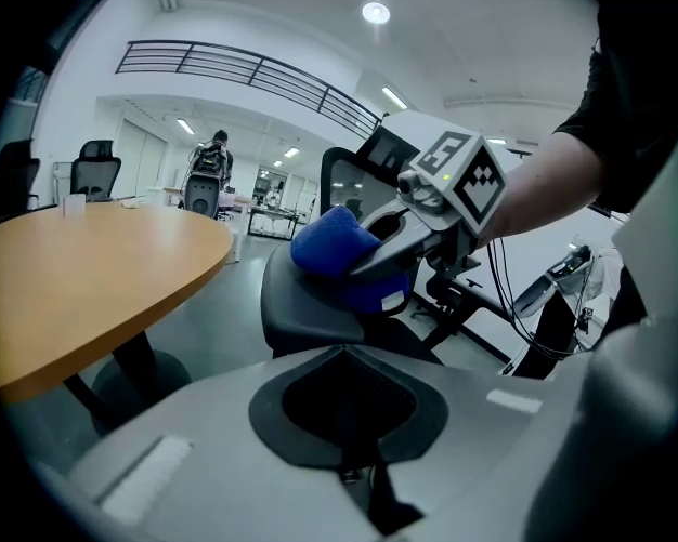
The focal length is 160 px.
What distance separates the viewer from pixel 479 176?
3.83 inches

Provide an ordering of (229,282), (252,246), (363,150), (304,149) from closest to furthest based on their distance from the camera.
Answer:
(363,150)
(229,282)
(252,246)
(304,149)

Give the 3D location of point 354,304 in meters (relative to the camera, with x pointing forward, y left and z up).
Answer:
(0.198, -0.019, -0.041)

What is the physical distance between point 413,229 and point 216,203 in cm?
143.6

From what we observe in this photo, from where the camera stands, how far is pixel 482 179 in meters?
0.098

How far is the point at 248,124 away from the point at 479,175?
176.03 inches

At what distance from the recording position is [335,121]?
2857 mm

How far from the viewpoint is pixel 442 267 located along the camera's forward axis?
18.4cm

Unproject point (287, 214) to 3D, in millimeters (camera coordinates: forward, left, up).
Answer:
(3456, 1152, 1258)

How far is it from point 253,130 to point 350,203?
13.895ft

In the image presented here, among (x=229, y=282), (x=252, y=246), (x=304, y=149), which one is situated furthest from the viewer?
(x=304, y=149)

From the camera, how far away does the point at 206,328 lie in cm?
83.6

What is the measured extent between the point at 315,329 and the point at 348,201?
486mm

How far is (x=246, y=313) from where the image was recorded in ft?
3.635

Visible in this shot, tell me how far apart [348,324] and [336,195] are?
0.468 m

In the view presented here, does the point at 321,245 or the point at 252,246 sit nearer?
the point at 321,245

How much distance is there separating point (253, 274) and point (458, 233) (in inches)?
74.73

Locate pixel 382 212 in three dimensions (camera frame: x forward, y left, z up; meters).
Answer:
(0.202, -0.057, 0.076)

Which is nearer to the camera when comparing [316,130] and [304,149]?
[316,130]

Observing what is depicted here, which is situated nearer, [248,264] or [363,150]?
[363,150]

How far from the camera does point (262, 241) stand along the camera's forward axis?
297.7 cm

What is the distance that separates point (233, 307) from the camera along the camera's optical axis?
3.623ft

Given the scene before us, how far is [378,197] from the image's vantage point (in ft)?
1.790
